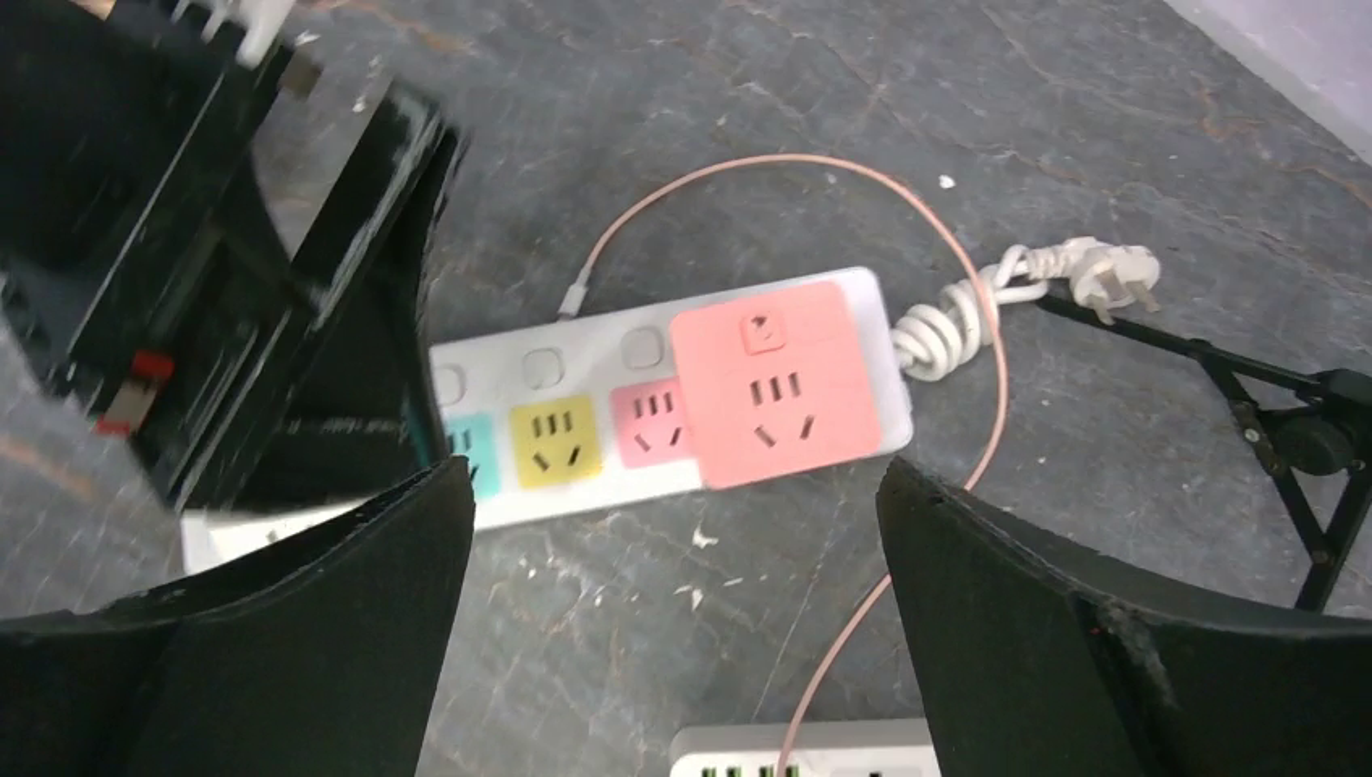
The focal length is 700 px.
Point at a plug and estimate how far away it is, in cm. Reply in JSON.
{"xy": [1117, 271], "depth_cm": 29.1}
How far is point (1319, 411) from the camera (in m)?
0.263
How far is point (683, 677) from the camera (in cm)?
29.7
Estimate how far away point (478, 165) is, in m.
0.336
